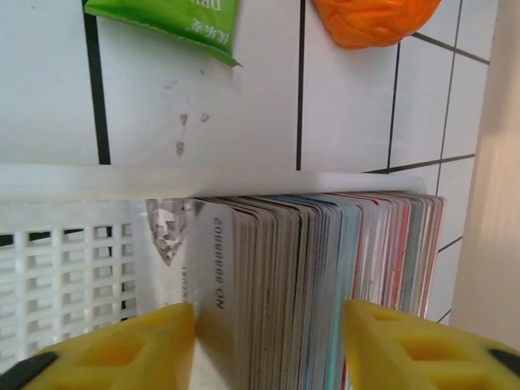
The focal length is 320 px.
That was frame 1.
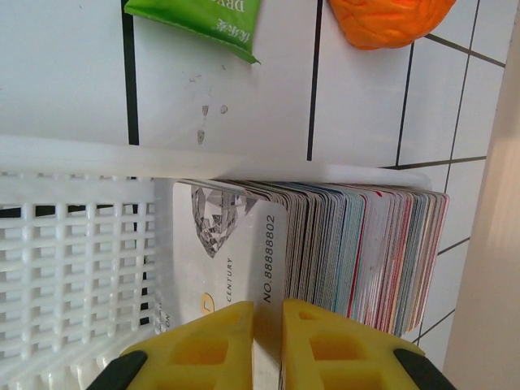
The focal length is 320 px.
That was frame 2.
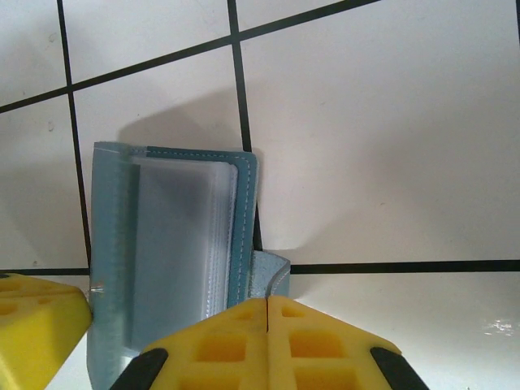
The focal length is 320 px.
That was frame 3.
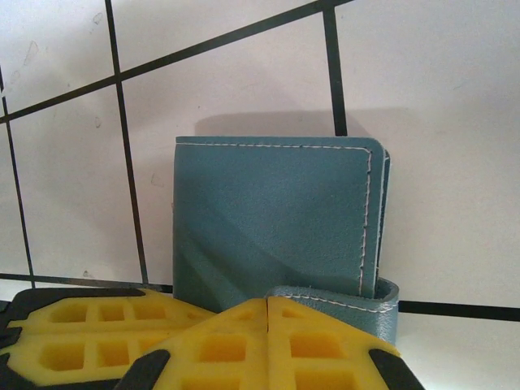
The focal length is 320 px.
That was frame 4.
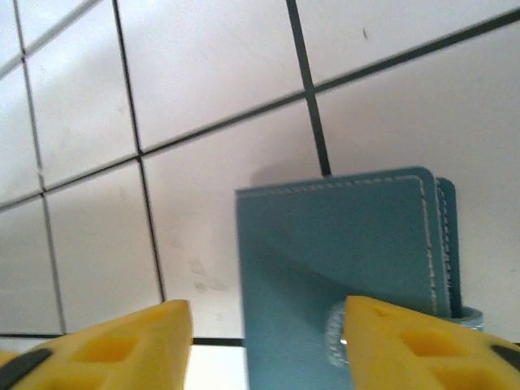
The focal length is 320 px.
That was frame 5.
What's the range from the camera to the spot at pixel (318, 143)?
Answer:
Its depth is about 12.6 cm.
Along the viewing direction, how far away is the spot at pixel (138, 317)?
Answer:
Close to 7.9 cm.
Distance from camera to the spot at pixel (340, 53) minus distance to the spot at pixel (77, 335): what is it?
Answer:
It's 5.1 cm farther away.
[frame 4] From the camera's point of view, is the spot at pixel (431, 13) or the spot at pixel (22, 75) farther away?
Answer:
Looks like the spot at pixel (22, 75).
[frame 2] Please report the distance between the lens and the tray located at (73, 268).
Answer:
11.9 cm or so.
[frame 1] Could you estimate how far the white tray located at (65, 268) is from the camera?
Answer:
Around 10.8 cm.
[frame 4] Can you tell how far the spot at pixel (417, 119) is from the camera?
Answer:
The depth is 9.5 cm.
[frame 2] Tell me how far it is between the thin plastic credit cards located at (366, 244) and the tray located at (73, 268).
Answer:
Straight line: 11.6 cm.
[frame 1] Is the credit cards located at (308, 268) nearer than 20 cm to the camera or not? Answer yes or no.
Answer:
Yes
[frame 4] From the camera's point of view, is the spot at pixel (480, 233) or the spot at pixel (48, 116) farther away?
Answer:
I'd go with the spot at pixel (48, 116).
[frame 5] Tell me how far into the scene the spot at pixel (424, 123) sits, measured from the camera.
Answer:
Roughly 10.8 cm.
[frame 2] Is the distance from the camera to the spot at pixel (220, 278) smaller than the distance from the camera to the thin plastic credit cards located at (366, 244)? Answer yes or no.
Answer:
Yes
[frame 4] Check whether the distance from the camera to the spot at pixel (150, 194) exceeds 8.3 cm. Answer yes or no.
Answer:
Yes
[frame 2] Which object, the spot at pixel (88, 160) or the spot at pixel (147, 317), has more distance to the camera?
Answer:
That's the spot at pixel (147, 317).
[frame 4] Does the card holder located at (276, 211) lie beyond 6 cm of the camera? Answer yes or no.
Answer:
Yes
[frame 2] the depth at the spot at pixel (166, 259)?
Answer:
About 13.0 cm from the camera.
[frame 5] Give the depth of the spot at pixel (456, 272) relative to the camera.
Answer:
Close to 10.4 cm.
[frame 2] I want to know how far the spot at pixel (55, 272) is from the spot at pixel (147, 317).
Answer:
About 4.5 cm, straight-line.
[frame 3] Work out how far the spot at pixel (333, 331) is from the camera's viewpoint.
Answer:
The camera is 7.0 cm from the spot at pixel (333, 331).
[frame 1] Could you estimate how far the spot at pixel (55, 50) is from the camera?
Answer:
It's about 9.7 cm away.
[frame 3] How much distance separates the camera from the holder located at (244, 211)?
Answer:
12.9 cm, roughly.
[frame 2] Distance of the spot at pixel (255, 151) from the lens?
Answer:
About 16.3 cm from the camera.
